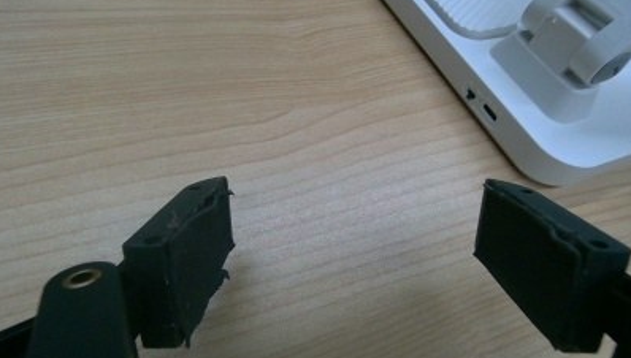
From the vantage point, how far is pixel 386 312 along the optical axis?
10.7 cm

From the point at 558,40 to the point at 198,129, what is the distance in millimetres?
141

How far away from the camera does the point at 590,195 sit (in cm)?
13.7

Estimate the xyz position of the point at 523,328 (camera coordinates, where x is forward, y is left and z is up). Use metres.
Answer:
(0.108, -0.067, -0.048)

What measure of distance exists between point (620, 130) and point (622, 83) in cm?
3.3

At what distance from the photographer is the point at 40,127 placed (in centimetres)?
13.3

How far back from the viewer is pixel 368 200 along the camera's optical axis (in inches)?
5.06

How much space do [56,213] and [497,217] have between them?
136mm

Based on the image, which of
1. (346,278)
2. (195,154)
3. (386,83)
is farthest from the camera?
(386,83)

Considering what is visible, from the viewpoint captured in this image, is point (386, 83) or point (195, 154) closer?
point (195, 154)

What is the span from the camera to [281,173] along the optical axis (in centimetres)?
13.1

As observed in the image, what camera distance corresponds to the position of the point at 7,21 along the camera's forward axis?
0.532 ft

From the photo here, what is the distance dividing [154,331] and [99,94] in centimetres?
11.7

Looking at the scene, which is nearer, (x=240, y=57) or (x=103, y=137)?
(x=103, y=137)

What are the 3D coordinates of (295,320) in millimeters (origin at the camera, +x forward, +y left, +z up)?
(104, 6, -43)

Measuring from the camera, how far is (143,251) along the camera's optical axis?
6.3cm

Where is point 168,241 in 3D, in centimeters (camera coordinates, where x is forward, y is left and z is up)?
(6.4, 2.7, -1.2)

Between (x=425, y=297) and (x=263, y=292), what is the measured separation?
0.171ft

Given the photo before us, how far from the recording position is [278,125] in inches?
5.62

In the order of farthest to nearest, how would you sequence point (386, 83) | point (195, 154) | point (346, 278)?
point (386, 83) → point (195, 154) → point (346, 278)

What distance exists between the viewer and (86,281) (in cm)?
6.2

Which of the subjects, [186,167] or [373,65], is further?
[373,65]
